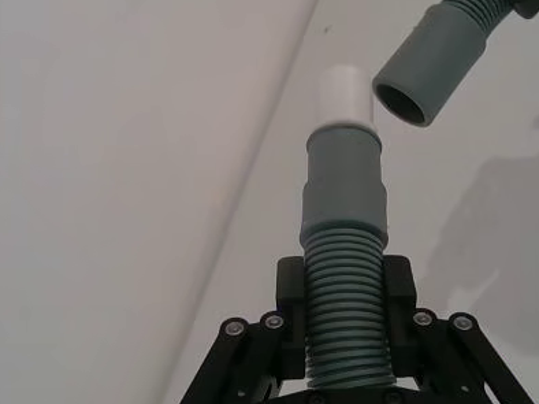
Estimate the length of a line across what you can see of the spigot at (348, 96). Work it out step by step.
True span ≈ 1.7 cm
Opposite edges: (318, 95), (373, 98)
Span in the image = sqrt((373 - 318)^2 + (98 - 95)^2) = 55 px
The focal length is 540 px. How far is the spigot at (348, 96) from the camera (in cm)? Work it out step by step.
Distance = focal length * true span / span in the image = 540 * 1.7 / 55 = 16.7 cm
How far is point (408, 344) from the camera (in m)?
0.128
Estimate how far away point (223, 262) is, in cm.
38.1
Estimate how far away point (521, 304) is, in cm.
26.2
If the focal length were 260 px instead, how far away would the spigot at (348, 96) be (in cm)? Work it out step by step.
Distance = focal length * true span / span in the image = 260 * 1.7 / 55 = 8.0 cm
